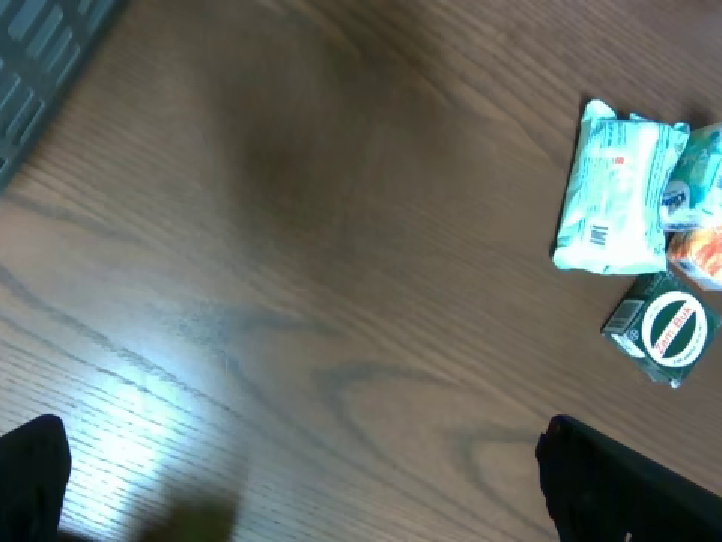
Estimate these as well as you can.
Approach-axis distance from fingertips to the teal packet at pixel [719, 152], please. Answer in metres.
About 0.263 m

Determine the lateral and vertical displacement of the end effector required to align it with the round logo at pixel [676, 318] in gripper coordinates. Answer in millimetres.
277 mm to the right; 115 mm down

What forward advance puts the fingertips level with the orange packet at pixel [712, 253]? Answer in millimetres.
About 254 mm

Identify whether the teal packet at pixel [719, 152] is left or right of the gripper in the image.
Right

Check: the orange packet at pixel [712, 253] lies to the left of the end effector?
No

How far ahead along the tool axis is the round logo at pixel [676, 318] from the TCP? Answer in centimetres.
About 23.6 cm

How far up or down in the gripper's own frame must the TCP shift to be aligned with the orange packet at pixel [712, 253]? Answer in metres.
0.071 m down

